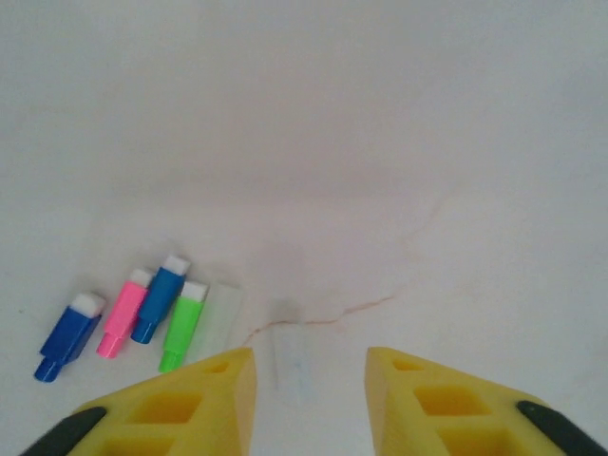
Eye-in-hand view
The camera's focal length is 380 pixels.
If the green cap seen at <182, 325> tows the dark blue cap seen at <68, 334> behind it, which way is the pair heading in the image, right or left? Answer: right
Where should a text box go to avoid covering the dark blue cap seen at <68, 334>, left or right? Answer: right
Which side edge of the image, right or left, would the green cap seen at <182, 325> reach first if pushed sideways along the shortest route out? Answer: left
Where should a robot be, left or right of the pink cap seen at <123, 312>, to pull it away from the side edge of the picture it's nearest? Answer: right
